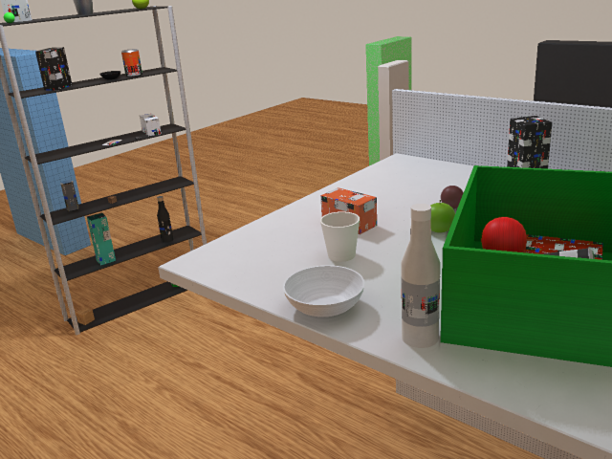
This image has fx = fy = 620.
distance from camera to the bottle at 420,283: 0.95 metres.
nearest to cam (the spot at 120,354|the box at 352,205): The box at 352,205.
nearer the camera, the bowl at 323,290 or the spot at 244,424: The bowl at 323,290.
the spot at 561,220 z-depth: 1.25 metres.
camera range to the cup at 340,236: 1.26 metres.
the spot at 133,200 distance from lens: 2.87 metres.
